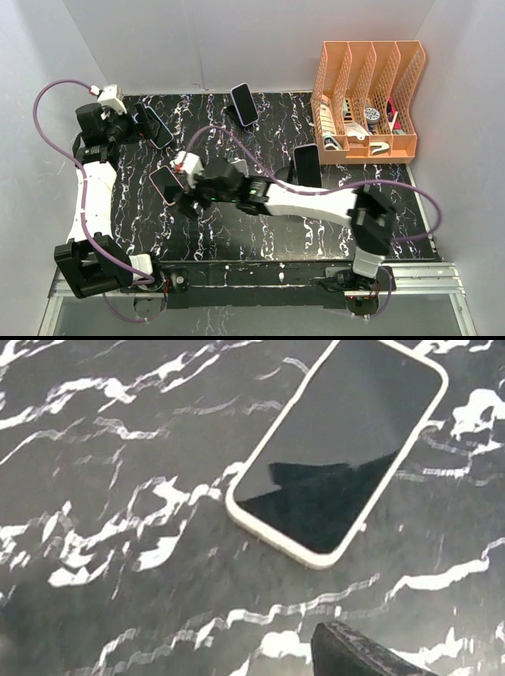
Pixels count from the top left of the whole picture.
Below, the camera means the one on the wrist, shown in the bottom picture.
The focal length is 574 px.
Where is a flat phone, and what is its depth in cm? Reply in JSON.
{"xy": [336, 442], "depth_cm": 34.8}
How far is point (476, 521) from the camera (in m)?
0.335
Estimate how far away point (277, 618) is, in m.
0.328
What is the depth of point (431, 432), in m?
0.353
